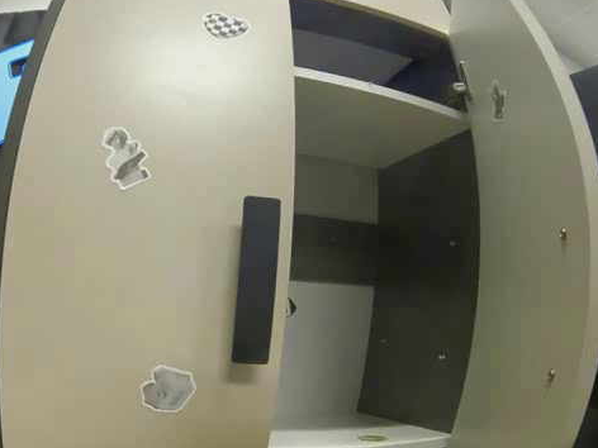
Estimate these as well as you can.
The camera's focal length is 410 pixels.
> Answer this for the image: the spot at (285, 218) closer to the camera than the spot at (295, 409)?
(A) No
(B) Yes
B
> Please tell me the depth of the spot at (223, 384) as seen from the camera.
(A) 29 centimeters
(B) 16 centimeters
A
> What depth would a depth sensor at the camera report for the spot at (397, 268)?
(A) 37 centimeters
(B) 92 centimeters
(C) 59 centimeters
C
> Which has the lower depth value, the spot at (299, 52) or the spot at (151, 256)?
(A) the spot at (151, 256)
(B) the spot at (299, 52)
A
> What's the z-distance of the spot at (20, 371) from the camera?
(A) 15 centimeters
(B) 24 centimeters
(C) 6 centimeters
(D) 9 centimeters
B
